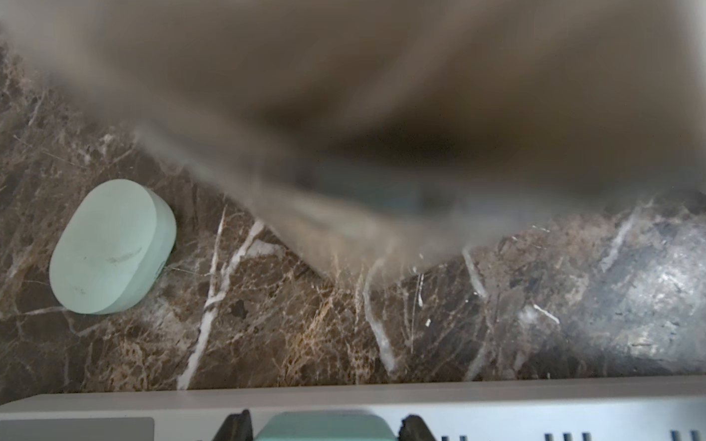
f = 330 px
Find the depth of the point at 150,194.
14.6 cm
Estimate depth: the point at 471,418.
12.1 cm
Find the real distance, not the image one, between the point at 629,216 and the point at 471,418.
12.1 cm
